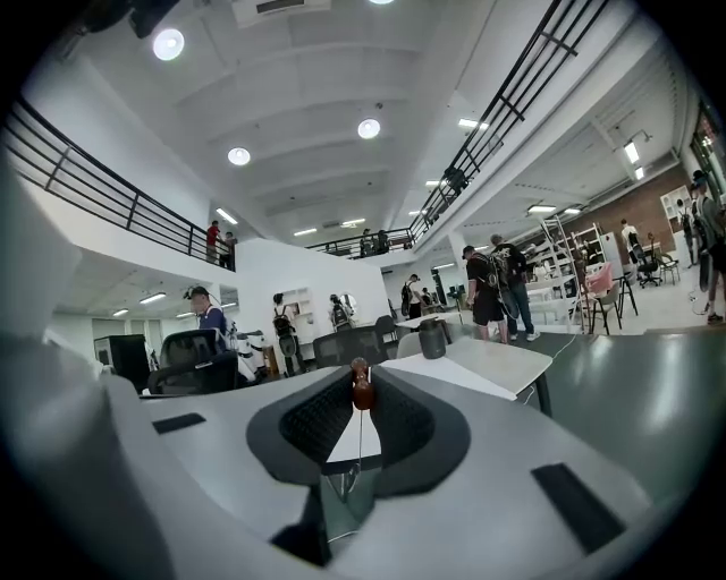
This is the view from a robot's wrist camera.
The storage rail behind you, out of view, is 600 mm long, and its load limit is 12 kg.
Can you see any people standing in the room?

Yes, several people are standing around the room.

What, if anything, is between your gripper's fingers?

A brown object with a rounded top appears to be between your fingers, though it's not clear whether they are gripping it.

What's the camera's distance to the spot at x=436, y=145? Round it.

3.5 meters from the camera.

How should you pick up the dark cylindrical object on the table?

Grip it gently around its sides and keep it upright in case there is something inside.

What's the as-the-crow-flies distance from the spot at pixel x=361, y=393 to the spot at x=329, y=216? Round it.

Around 6.8 meters.

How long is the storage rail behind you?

600 mm

